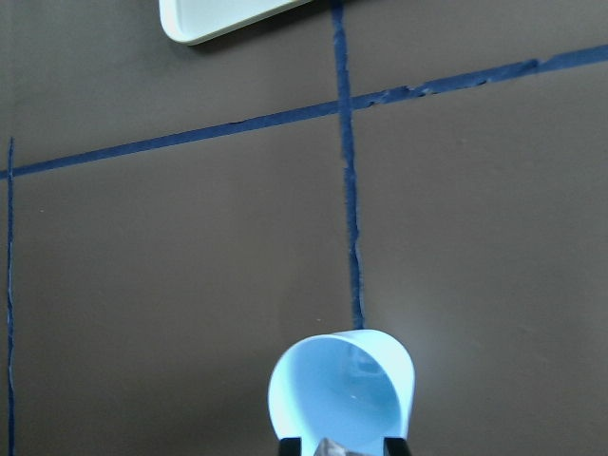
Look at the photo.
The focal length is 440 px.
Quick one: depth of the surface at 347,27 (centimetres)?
About 33.1 centimetres from the camera.
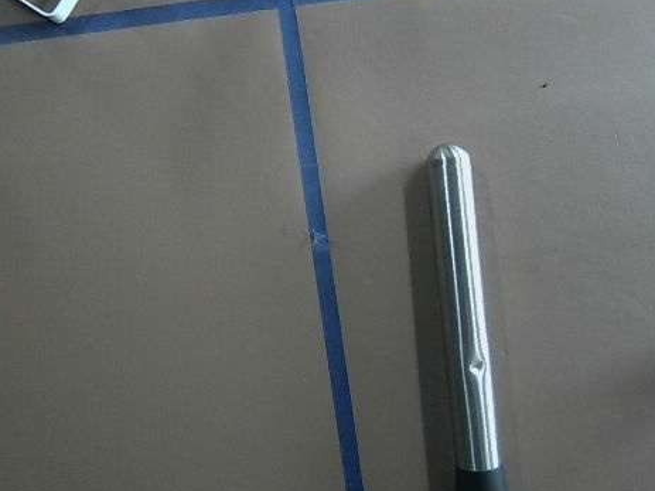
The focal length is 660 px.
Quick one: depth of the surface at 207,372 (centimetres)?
About 36.6 centimetres from the camera.
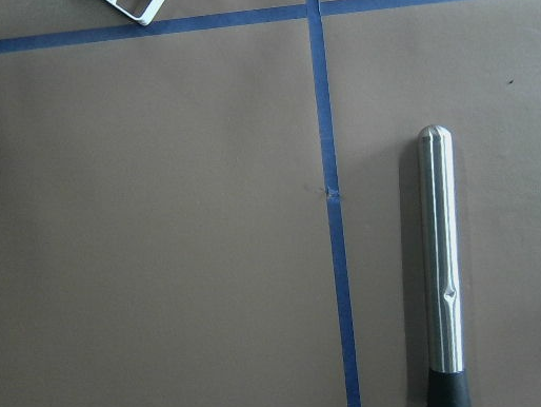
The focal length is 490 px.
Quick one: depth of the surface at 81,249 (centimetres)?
About 37.4 centimetres from the camera.
